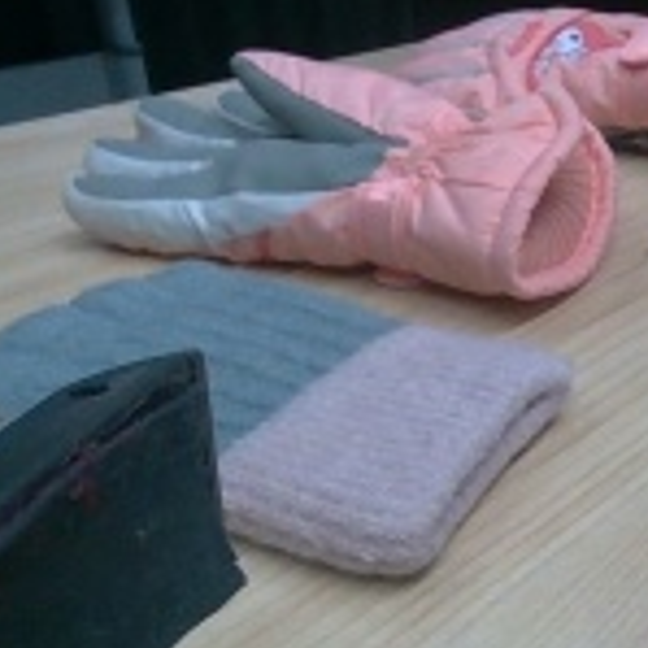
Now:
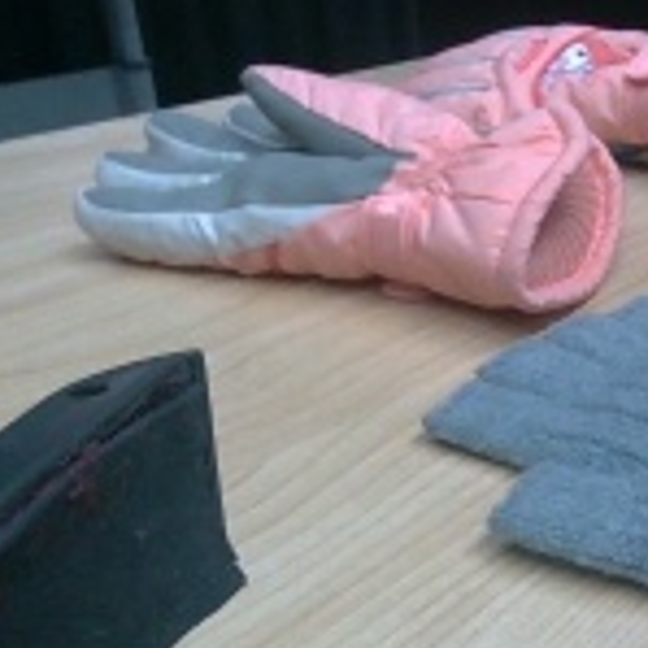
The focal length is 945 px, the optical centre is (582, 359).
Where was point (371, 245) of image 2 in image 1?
[363, 232]
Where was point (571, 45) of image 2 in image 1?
[565, 28]
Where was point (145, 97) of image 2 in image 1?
[137, 84]
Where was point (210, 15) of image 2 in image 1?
out of view
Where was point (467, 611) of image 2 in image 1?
[459, 602]
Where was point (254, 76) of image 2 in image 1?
[244, 61]
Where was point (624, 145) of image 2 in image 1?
[617, 130]
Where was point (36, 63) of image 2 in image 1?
[27, 49]
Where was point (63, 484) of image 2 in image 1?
on the gripper
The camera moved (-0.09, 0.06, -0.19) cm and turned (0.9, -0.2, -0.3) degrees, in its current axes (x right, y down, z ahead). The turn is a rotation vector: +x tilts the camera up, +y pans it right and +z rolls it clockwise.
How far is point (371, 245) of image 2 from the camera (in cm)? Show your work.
Match in image 1: (363, 232)
Lens distortion: small
Without the rotation = (363, 232) rotated by (-0.9, 0.2, 0.3) degrees = (368, 246)
Disparity in x = 368 - 371 = -3 px, too small to triangulate
Estimated depth ≈ 29.8 cm
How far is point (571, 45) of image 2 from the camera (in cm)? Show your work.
Match in image 1: (565, 28)
Lens distortion: small
Without the rotation = (565, 28) rotated by (-0.9, 0.2, 0.3) degrees = (570, 45)
Disparity in x = 570 - 571 = -1 px, too small to triangulate
Estimated depth ≈ 45.2 cm
